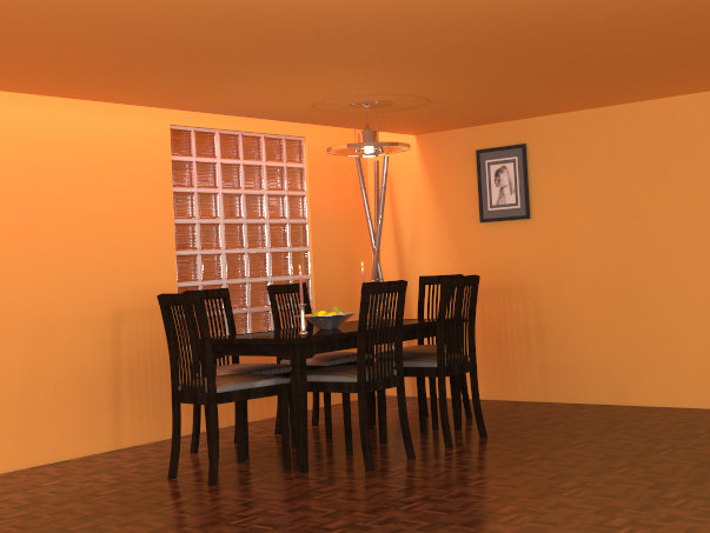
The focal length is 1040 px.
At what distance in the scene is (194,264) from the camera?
5.95 metres

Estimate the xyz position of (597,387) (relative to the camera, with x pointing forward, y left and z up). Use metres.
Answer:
(6.00, -1.41, -0.70)

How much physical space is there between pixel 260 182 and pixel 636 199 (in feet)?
7.32

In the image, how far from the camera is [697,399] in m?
5.60

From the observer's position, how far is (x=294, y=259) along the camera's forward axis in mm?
6551

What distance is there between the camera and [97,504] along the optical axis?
4.18m

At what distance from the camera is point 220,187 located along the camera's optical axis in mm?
6125

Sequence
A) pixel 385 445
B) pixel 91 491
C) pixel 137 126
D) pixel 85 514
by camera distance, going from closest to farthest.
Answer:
pixel 85 514
pixel 91 491
pixel 385 445
pixel 137 126

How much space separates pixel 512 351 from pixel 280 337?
6.97 feet

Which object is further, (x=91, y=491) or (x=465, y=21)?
(x=91, y=491)

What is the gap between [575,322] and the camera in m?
6.08

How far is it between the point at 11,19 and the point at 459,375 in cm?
293

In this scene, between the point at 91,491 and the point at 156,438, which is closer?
the point at 91,491

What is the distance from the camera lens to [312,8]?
3387 millimetres

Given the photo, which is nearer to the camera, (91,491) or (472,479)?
(472,479)

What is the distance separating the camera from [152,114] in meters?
5.74

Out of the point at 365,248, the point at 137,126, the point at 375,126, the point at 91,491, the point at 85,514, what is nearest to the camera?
the point at 85,514

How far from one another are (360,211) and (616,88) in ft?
7.37

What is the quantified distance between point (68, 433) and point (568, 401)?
280 cm

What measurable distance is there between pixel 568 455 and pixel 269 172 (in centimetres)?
277

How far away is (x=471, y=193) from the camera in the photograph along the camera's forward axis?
6.54 m

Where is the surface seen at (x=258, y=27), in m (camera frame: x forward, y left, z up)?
(3.62, 0.33, 0.83)

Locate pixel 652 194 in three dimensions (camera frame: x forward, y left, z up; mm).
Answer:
(5727, -1662, 400)
